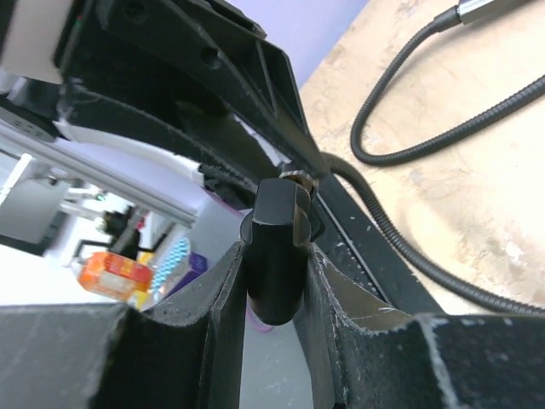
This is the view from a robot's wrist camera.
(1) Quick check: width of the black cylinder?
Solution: 2.3 centimetres.
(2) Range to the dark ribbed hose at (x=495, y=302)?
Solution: 25.0 centimetres.
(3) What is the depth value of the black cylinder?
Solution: 10.4 centimetres.
